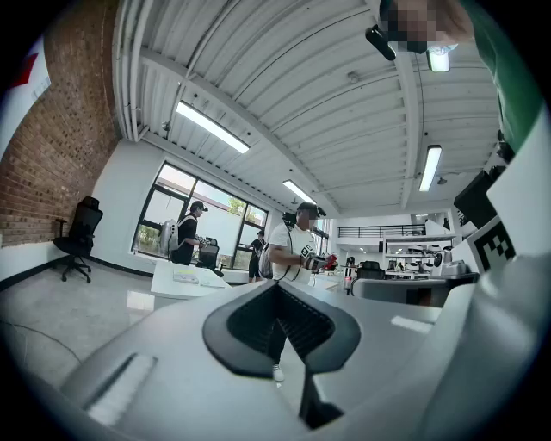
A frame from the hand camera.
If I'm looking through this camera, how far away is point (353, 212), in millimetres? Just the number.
3710
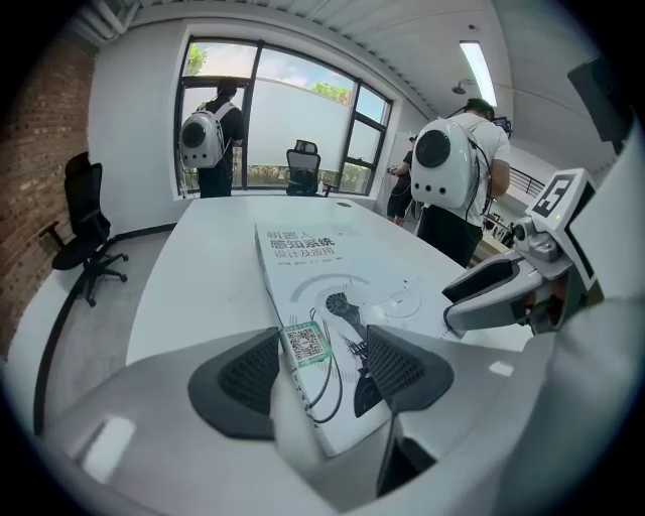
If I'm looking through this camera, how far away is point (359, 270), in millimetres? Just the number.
152
